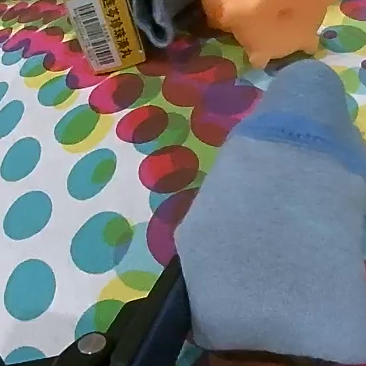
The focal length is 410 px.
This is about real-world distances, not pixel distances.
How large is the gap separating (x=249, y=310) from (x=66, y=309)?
75mm

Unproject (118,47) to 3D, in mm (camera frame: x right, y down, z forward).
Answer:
(-35, -65, 194)

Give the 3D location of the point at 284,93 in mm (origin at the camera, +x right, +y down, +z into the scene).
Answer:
(28, -25, 108)

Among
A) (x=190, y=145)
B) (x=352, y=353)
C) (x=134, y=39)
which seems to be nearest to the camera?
(x=352, y=353)

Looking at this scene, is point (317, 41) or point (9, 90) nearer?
point (317, 41)

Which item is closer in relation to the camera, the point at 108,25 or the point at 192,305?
the point at 192,305

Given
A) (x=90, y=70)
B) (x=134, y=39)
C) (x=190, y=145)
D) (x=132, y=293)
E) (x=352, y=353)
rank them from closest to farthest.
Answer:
(x=352, y=353) < (x=132, y=293) < (x=190, y=145) < (x=134, y=39) < (x=90, y=70)

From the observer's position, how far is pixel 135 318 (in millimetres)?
88

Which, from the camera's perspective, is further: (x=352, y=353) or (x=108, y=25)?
(x=108, y=25)

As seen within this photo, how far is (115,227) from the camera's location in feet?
0.491

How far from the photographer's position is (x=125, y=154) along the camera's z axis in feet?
0.554

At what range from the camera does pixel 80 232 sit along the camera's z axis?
153 mm

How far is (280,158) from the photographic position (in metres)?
0.095

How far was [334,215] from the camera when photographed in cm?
8.8

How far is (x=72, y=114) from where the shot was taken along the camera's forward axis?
193mm

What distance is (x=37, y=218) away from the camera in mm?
162

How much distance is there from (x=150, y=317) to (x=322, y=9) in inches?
5.54

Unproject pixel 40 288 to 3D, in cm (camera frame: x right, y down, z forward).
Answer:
(-5.6, 3.9, 14.3)

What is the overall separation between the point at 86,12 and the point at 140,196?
91 mm

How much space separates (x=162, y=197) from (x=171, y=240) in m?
0.019

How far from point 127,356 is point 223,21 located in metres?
0.133

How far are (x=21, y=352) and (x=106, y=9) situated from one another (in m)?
0.146

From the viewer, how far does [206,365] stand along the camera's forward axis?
0.372 feet
